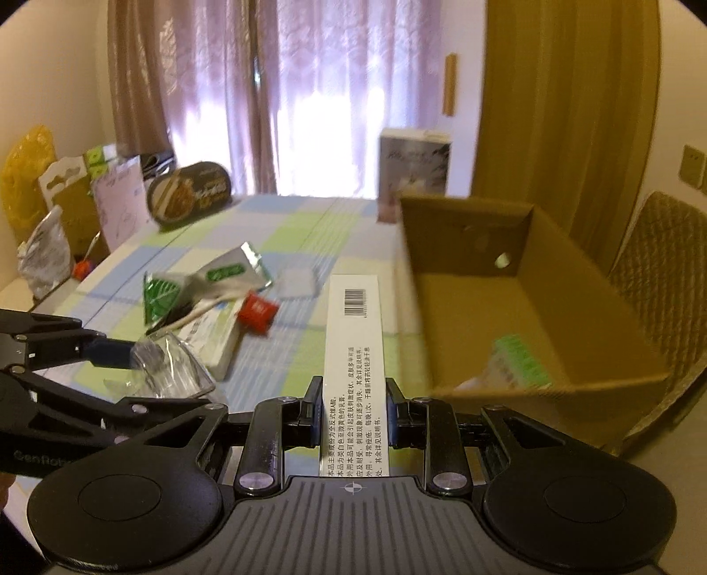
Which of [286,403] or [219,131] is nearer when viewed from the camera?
[286,403]

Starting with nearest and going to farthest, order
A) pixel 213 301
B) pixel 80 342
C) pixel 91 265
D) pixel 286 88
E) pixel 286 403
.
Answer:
pixel 286 403
pixel 80 342
pixel 213 301
pixel 91 265
pixel 286 88

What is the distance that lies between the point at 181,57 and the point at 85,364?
1609 mm

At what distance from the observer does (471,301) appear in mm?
447

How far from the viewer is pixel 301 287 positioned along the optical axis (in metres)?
0.472

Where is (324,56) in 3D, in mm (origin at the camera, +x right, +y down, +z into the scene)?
(-122, -1108, 1158)

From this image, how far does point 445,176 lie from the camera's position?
550 millimetres

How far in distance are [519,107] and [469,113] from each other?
149 millimetres

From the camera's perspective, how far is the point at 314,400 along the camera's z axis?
10.7 cm

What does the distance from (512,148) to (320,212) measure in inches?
18.02

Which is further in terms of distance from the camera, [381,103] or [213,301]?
[381,103]

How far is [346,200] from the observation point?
2.416ft

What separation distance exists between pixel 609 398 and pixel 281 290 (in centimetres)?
41.5

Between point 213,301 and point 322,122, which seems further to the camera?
point 322,122

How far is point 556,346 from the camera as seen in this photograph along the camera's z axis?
1.182ft

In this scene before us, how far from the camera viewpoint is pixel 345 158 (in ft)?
4.694

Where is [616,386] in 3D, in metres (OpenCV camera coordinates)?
(0.175, 0.052, 0.164)

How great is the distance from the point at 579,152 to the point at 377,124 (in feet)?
3.138

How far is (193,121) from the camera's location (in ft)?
4.383

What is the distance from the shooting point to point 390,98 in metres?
1.233

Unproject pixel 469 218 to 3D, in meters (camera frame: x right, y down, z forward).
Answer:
(0.163, -0.124, 0.433)

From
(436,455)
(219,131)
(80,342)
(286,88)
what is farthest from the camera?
(219,131)

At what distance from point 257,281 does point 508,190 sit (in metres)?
0.596
